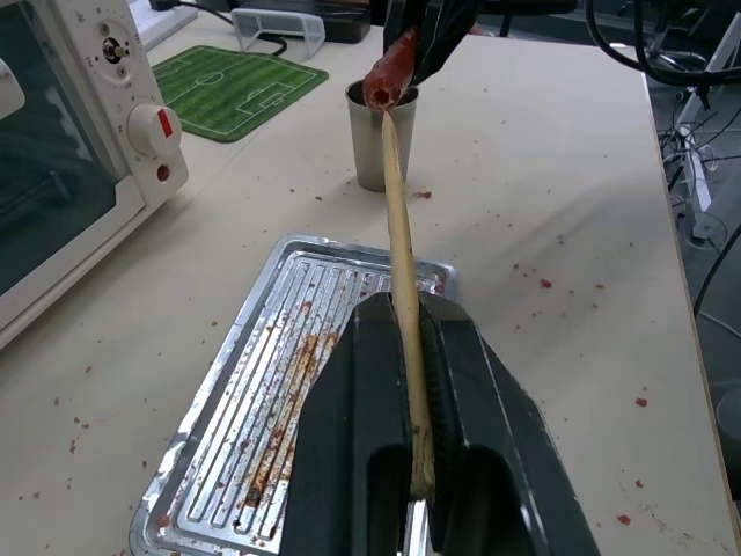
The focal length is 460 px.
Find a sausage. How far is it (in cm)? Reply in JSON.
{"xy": [387, 81], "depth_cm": 16.5}
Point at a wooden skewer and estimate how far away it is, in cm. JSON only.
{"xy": [402, 260], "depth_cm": 9.7}
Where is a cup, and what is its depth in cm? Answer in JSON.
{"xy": [366, 121], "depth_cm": 36.4}
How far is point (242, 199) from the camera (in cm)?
41.0
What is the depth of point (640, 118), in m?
0.494
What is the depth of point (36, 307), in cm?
28.1
